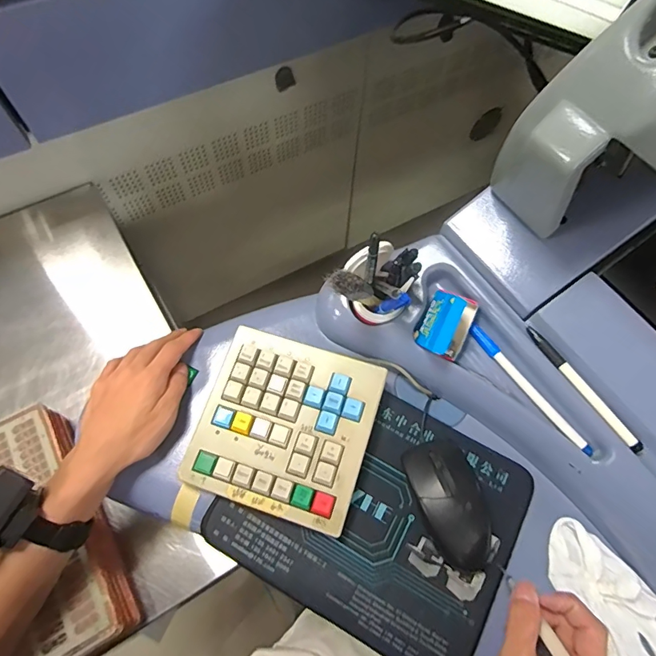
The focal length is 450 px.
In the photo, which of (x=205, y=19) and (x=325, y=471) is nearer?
(x=325, y=471)

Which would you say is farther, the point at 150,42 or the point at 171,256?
the point at 171,256

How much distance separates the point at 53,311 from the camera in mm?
598

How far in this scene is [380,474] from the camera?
429mm

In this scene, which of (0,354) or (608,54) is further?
(0,354)

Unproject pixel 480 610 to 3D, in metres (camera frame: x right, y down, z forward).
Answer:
(0.129, 0.239, 0.385)

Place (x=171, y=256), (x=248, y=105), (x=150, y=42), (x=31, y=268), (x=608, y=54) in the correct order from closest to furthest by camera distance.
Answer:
(x=608, y=54) < (x=150, y=42) < (x=31, y=268) < (x=248, y=105) < (x=171, y=256)

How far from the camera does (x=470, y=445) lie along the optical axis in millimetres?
443

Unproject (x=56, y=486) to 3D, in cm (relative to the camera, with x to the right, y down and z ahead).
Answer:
(-23.3, 13.6, 39.1)

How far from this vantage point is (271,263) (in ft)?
3.550

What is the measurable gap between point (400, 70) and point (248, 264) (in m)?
0.505

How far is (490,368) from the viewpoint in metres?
0.435

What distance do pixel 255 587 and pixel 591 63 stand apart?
108.9cm

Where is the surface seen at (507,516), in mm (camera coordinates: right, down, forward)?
(164, 173, 416)

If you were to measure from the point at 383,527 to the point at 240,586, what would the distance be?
0.760m

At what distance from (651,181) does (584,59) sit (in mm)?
157

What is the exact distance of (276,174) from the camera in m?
0.903

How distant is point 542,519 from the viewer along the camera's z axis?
1.357ft

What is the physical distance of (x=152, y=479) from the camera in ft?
1.427

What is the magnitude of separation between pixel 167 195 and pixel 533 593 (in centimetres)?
78.0

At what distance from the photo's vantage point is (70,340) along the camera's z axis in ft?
1.928

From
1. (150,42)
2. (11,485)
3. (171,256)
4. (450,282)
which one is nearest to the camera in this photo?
(11,485)

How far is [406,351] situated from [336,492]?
146 millimetres
